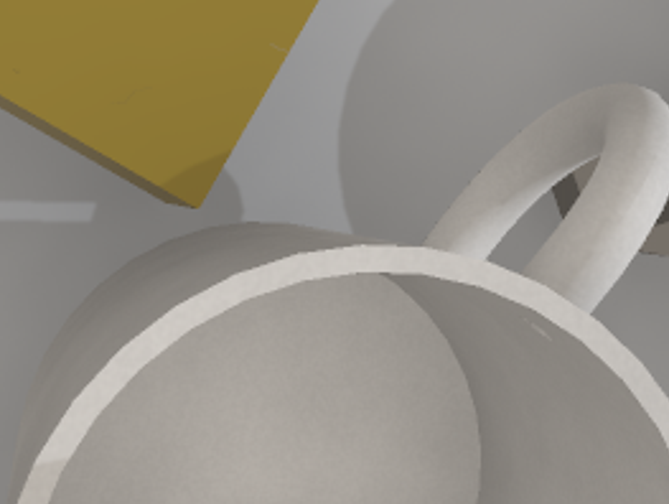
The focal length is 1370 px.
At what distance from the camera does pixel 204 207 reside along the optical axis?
0.786 feet

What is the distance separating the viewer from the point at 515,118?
25.0 centimetres

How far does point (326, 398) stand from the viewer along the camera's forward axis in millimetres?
242

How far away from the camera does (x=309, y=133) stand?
243 mm

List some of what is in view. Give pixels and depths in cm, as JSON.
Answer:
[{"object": "mug", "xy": [367, 482], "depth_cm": 24.4}]
